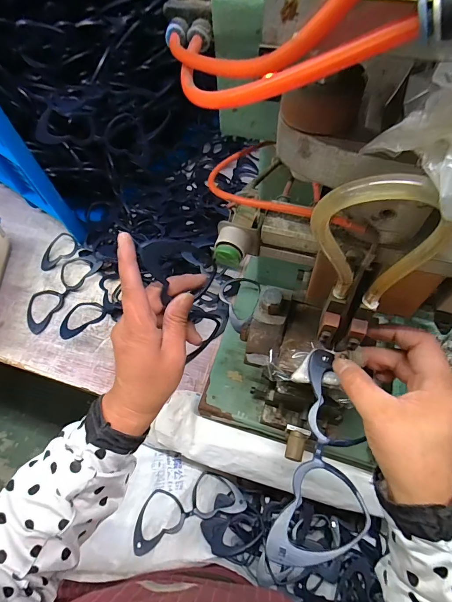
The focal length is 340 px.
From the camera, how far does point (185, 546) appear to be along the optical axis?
17.59 inches

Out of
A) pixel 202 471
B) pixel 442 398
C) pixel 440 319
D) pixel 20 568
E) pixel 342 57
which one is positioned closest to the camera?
pixel 342 57

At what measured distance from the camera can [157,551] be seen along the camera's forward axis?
430 mm

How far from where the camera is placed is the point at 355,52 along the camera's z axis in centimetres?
10.1

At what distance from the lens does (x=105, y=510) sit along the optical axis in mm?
312

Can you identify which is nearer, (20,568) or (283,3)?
(283,3)

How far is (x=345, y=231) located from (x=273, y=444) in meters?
0.32

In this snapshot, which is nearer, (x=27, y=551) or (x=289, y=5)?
(x=289, y=5)

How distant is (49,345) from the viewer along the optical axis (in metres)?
0.52

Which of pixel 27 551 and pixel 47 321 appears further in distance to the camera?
pixel 47 321

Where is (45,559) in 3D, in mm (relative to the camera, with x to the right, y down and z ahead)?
(-143, 205, 272)

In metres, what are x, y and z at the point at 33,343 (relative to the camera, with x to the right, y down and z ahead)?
(-0.292, 0.064, 0.521)

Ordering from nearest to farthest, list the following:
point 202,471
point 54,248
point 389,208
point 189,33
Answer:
point 389,208 → point 189,33 → point 202,471 → point 54,248

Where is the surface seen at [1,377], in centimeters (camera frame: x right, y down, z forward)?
(-77.9, 26.6, 119.0)

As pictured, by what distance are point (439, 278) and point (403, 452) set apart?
0.365 feet

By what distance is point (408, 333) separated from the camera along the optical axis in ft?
0.81

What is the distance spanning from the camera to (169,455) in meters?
0.50

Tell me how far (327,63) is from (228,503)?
51.3 centimetres

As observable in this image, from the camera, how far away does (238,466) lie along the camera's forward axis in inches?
16.84

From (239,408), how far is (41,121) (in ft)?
1.45

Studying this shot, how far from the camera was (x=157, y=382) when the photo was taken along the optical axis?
0.28 meters

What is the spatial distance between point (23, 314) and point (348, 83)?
0.56m

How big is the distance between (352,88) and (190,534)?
1.696 feet
